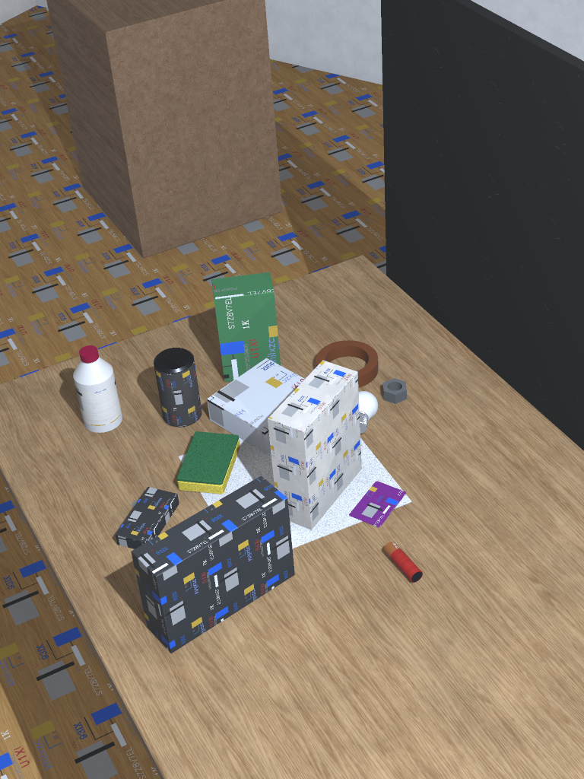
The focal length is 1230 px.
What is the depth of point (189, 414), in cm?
202.3
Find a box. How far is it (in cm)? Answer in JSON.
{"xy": [147, 517], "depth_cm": 184.6}
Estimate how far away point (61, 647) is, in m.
2.583
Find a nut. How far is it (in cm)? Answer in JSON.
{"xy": [395, 390], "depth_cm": 207.5}
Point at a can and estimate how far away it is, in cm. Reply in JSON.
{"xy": [178, 386], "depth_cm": 198.1}
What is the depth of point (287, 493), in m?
1.813
